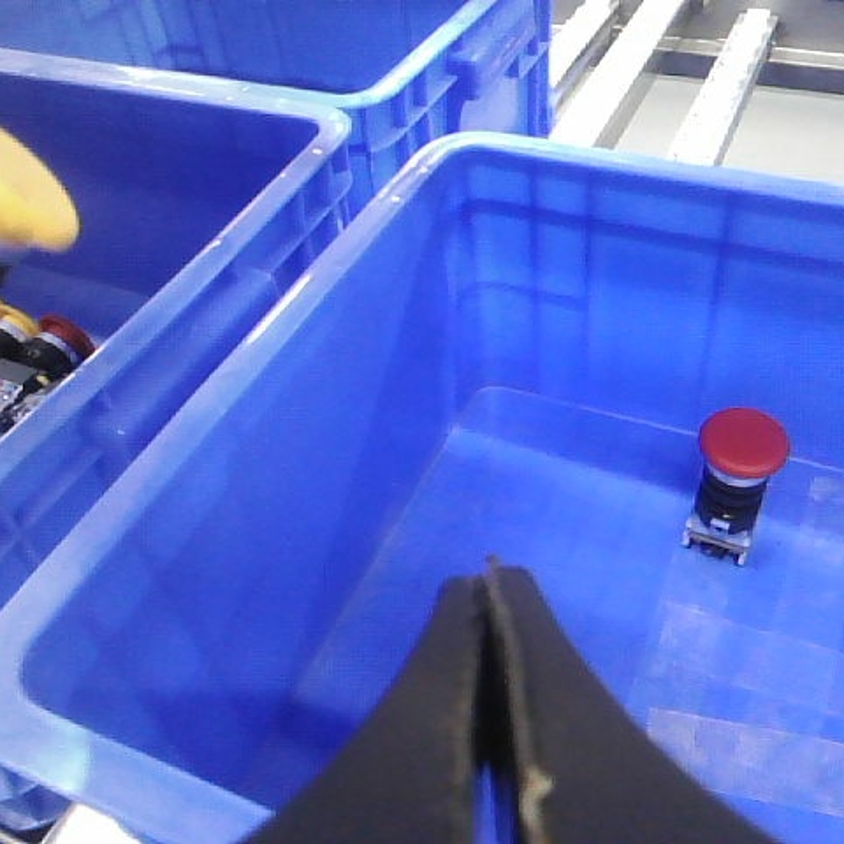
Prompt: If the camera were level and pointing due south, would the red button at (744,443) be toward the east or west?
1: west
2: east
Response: 1

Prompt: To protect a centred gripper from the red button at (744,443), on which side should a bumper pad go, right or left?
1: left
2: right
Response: 2

